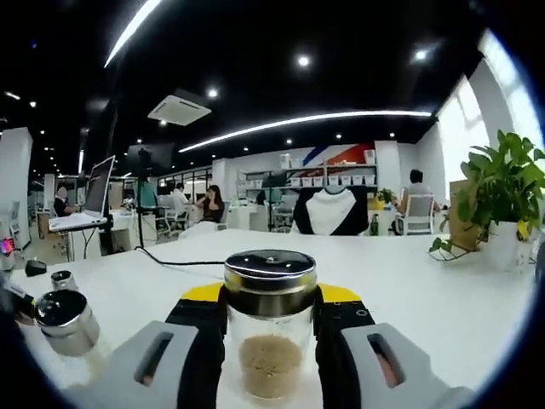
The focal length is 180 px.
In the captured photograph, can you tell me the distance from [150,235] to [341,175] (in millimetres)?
4366

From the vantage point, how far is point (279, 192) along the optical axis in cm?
366.3

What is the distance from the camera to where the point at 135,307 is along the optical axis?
21.1 cm

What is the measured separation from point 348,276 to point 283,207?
3941mm

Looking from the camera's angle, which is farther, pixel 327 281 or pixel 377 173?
pixel 377 173

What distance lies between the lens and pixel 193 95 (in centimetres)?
237.2

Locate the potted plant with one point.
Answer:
[502,192]

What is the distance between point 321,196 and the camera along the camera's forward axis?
1029 mm

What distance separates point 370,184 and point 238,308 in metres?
4.635

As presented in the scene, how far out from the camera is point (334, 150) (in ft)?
15.408

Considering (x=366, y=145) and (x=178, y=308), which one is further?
(x=366, y=145)

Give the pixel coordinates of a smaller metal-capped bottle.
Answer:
(65,322)

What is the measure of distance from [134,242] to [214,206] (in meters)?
1.261

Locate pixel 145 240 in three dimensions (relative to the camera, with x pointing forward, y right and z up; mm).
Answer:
(1636, -1417, -407)

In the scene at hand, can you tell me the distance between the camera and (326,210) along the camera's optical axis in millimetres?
970

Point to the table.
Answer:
(425, 307)

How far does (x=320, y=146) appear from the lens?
488.4 cm

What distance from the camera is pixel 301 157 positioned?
511.4 centimetres

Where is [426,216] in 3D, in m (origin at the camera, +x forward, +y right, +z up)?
(1.591, 1.894, -0.151)

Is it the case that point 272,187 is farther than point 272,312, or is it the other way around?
point 272,187
